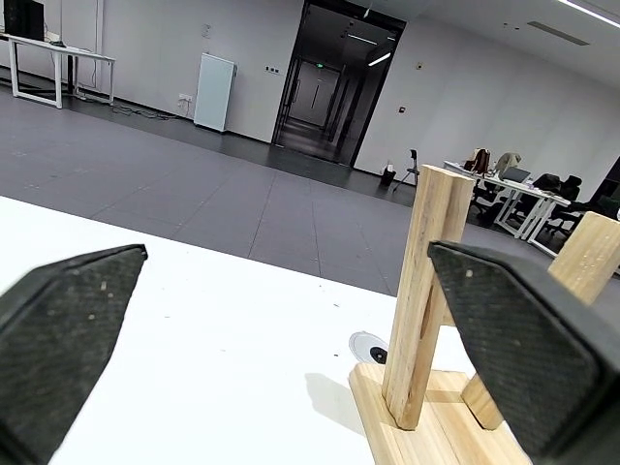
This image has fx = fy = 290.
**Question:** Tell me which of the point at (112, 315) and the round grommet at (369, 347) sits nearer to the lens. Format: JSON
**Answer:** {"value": "point at (112, 315)"}

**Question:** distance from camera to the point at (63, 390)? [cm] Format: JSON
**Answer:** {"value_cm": 6.2}

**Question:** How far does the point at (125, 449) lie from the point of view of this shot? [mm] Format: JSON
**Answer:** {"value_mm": 211}

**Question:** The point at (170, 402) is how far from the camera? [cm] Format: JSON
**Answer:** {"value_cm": 24.9}

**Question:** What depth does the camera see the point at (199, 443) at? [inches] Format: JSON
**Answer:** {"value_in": 9.0}

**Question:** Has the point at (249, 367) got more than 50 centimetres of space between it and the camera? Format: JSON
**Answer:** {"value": false}

